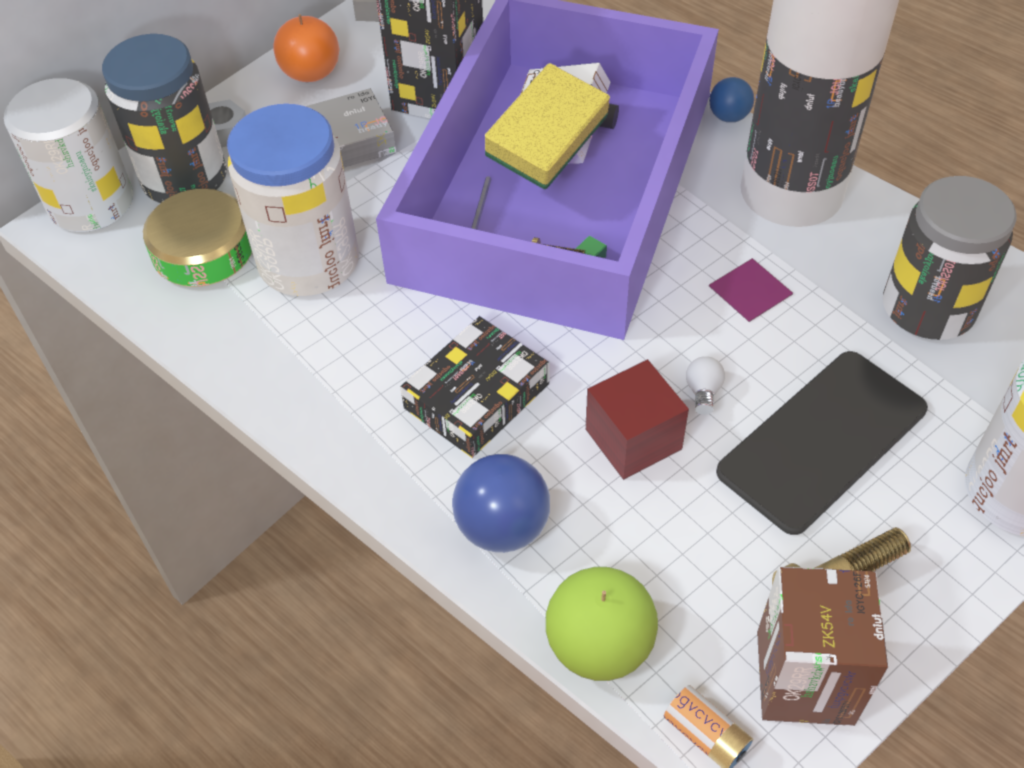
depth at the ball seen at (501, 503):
77.4 centimetres
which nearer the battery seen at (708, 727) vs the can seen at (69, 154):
the battery
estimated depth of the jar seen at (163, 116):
94.9 centimetres
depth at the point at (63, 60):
100.2 centimetres
